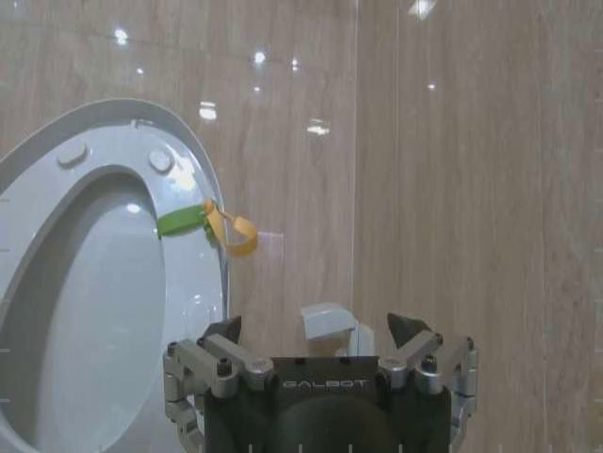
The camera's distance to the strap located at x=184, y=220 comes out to 44.0 centimeters.
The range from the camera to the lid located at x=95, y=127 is 50.7 centimeters.
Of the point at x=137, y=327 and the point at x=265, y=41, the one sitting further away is the point at x=265, y=41.
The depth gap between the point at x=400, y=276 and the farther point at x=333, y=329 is 15.6 centimeters.
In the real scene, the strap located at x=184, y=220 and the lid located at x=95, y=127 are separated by 22.1 centimeters, point to point.
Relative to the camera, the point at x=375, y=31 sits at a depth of 71.6 centimeters.
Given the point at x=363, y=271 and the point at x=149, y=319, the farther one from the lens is the point at x=363, y=271.
